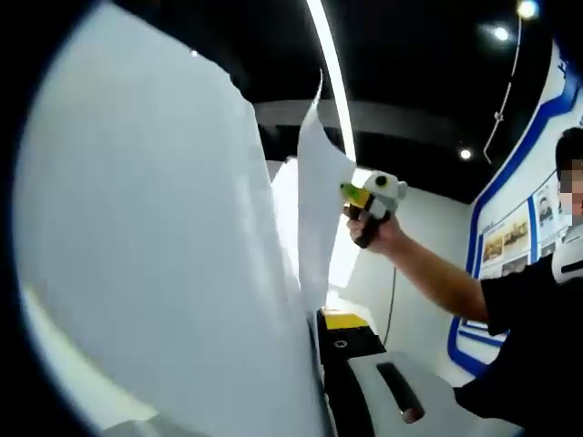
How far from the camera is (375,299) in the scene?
6.958ft

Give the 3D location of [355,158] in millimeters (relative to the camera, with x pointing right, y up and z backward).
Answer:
(725, 906, -2759)

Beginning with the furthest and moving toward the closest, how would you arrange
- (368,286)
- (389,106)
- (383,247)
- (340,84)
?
(368,286) > (389,106) > (340,84) > (383,247)

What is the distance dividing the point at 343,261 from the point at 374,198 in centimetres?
227.6

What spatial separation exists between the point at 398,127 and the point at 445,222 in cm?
143.1

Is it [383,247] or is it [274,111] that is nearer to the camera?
[383,247]

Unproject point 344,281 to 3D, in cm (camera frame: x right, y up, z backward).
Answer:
(46.9, -80.3, -232.7)

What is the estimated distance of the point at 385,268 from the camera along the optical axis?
224.8 centimetres

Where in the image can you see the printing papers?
(163, 247)

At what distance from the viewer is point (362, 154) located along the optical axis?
9.235 ft

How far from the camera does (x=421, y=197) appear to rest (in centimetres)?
243.7

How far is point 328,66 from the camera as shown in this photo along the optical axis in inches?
53.75

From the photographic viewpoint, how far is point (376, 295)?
214.1 cm

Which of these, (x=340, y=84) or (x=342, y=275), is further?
(x=342, y=275)

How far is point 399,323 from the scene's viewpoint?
6.161 ft

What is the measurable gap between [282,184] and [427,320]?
9.851ft

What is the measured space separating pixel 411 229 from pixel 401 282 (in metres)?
0.712

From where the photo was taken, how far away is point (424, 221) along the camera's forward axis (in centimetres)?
228.2
